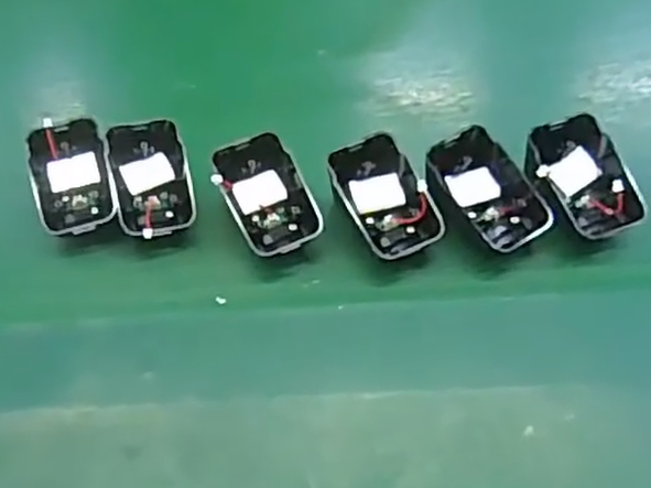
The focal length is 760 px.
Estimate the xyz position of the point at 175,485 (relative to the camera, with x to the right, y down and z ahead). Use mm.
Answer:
(-69, 110, 353)

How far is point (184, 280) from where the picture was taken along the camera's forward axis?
0.428 metres

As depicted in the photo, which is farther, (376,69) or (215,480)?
(376,69)

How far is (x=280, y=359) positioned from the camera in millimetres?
381

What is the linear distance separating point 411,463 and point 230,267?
14.9 centimetres

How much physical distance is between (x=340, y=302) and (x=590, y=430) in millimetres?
131

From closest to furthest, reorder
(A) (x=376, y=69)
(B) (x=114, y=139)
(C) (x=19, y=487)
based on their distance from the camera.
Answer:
(C) (x=19, y=487) → (B) (x=114, y=139) → (A) (x=376, y=69)

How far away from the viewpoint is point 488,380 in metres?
0.381

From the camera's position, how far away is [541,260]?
439mm

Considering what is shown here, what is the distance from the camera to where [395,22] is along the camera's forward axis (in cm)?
72.5

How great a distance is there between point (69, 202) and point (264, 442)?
0.182 meters

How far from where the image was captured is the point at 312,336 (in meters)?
0.384

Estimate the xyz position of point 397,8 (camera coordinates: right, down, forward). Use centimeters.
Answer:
(6.7, -22.6, 71.9)

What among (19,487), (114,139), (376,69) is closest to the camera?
(19,487)

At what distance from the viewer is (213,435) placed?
0.364m

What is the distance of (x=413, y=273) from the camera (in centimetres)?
43.6

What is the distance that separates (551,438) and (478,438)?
0.035 m

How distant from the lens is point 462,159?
427 mm

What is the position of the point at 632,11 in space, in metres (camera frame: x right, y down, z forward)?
(0.289, -0.222, 0.734)

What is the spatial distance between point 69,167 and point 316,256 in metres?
0.157

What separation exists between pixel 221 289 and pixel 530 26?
481mm

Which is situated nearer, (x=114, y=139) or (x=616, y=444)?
(x=616, y=444)

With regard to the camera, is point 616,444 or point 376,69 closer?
point 616,444
